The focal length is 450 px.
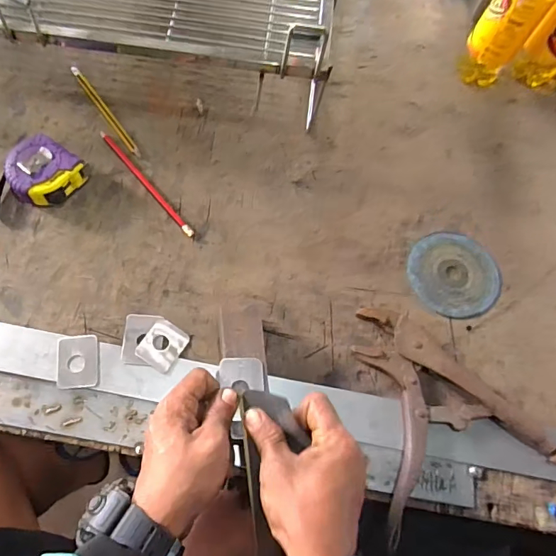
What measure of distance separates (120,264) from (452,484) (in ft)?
1.244

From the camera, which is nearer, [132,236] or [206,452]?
[206,452]

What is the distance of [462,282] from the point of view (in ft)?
1.664

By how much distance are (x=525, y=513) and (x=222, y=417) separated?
289 millimetres

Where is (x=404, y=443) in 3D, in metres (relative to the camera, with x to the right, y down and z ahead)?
(0.112, 0.153, 0.429)

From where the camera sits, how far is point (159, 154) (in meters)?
0.515

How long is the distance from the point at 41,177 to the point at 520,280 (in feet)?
1.675

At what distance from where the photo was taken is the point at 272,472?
1.066 ft

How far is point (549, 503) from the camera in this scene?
43.4 cm

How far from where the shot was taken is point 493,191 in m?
0.567

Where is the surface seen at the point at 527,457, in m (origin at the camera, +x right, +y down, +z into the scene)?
(0.225, 0.166, 0.447)

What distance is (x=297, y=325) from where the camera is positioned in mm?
465

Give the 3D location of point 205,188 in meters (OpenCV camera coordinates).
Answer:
(-0.085, -0.099, 0.508)

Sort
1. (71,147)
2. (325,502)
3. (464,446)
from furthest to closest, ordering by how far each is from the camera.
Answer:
(71,147)
(464,446)
(325,502)

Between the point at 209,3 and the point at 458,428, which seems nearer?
the point at 458,428

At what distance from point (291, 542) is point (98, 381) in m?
0.222

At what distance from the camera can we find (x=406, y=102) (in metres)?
0.586

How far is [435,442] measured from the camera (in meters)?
0.437

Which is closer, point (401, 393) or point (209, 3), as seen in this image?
point (401, 393)

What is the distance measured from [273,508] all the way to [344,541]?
50 millimetres

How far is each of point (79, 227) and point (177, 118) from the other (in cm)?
17.8

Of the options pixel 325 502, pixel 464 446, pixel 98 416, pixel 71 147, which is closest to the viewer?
pixel 325 502

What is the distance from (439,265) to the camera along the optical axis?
1.672ft
